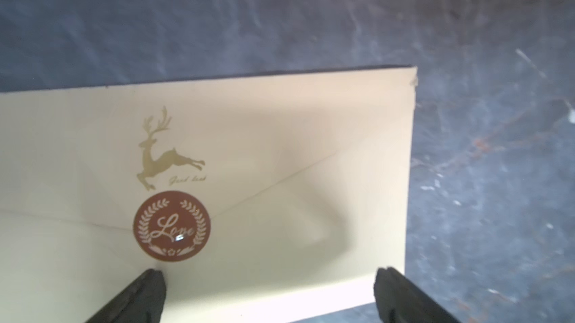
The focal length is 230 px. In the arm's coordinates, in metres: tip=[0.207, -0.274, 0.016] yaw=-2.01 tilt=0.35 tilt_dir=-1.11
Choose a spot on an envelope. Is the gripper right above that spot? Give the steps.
Envelope: pixel (283, 153)
Spot straight below the gripper: (263, 259)
Offset right in the picture ≈ 0.009 m
Offset up in the picture ≈ 0.047 m
Picture right, in the arm's axes = (cos(yaw), sin(yaw)) = (cos(-2.01), sin(-2.01)) = (-0.425, -0.905)
Picture up, in the arm's axes = (-sin(yaw), cos(yaw)) = (0.905, -0.425)
Move = offset right × picture right + offset up × picture up = 0.009 × (-0.425, -0.905) + 0.047 × (0.905, -0.425) = (0.039, -0.028) m
New position = tip + move = (0.207, -0.274) + (0.039, -0.028) = (0.246, -0.302) m
Distance to move = √(0.039² + (-0.028)²) = 0.048 m
Lined up (within 0.02 m)? 0.048 ≥ 0.02, so no
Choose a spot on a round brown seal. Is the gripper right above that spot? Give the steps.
Round brown seal: pixel (172, 219)
Spot straight below the gripper: (263, 259)
Offset right in the picture ≈ -0.037 m
Offset up in the picture ≈ 0.023 m
Picture right, in the arm's axes = (cos(yaw), sin(yaw)) = (cos(-2.01), sin(-2.01)) = (-0.425, -0.905)
Picture up, in the arm's axes = (-sin(yaw), cos(yaw)) = (0.905, -0.425)
Move = offset right × picture right + offset up × picture up = -0.037 × (-0.425, -0.905) + 0.023 × (0.905, -0.425) = (0.037, 0.024) m
New position = tip + move = (0.207, -0.274) + (0.037, 0.024) = (0.244, -0.250) m
Distance to move = √(0.037² + 0.024²) = 0.044 m
Lined up (within 0.02 m)? 0.044 ≥ 0.02, so no
